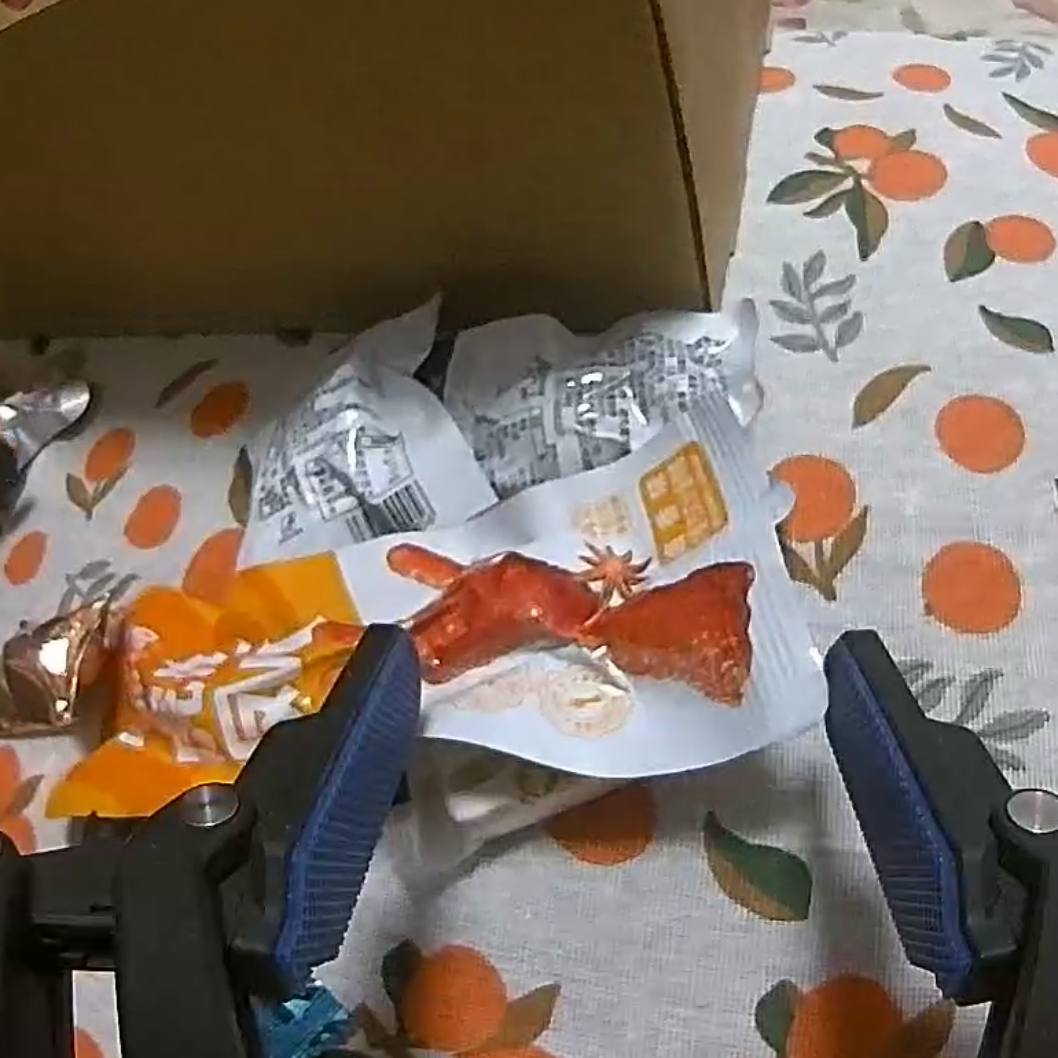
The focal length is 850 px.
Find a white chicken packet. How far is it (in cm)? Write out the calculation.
Pixel: (546, 401)
Opposite edges: (458, 423), (756, 330)
Size in pixels = sqrt((756 - 458)^2 + (423 - 330)^2) = 312 px
Real size: about 6.9 cm
Depth = focal length * real size / size in pixels = 850 * 6.9 / 312 = 18.8 cm
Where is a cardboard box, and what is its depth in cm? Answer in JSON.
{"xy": [447, 29], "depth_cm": 14.8}
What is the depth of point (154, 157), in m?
0.188
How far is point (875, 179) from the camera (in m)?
0.237
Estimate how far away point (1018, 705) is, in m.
0.137
